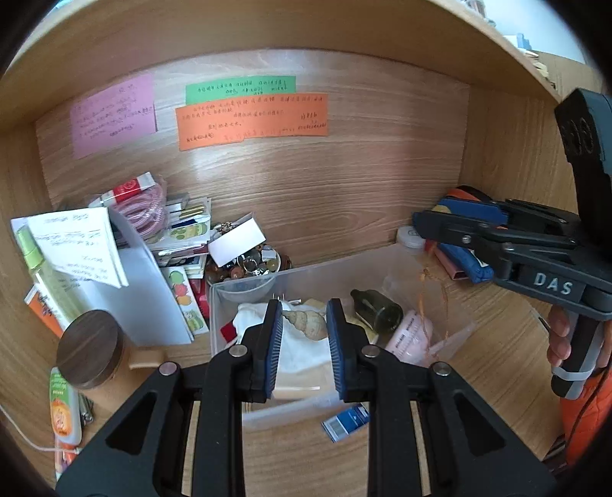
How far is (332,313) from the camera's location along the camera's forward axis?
109mm

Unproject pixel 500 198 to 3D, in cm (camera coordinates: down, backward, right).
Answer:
(-9.4, -32.9, 37.2)

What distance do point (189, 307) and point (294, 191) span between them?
0.221 m

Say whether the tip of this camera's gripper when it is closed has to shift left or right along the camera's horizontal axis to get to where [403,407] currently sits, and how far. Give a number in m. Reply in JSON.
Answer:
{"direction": "right", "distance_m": 0.028}

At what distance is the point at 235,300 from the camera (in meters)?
0.285

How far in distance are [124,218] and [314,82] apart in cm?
28.2

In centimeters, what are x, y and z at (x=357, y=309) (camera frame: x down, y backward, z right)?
(7.8, -28.4, 6.5)

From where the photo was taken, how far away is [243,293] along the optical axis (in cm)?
28.1

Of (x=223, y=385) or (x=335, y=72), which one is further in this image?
(x=335, y=72)

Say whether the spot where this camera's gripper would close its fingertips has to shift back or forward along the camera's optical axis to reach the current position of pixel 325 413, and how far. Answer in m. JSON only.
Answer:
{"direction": "forward", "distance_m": 0.068}

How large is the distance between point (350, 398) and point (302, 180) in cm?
31.7

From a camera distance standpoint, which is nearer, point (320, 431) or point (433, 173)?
point (320, 431)

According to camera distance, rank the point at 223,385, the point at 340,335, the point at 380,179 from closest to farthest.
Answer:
the point at 223,385, the point at 340,335, the point at 380,179

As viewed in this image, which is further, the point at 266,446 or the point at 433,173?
the point at 433,173

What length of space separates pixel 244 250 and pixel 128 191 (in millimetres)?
165

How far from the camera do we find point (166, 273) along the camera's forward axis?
0.751 ft

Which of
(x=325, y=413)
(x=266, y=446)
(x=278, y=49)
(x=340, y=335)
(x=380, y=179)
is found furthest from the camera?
(x=380, y=179)

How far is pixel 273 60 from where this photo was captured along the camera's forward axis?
0.230 metres

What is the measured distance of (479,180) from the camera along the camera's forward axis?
37.1 cm

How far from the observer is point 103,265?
5.48 inches

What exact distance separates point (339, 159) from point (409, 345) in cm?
27.5

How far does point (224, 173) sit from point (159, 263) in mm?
154

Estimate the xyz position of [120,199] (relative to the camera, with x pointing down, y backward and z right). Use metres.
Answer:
(-0.056, -0.205, -0.214)

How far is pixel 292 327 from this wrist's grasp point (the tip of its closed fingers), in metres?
0.077

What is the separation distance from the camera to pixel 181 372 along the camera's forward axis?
0.068m

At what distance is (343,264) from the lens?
296 mm

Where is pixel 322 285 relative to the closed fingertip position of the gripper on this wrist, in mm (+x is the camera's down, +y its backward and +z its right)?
(15, -178, 22)
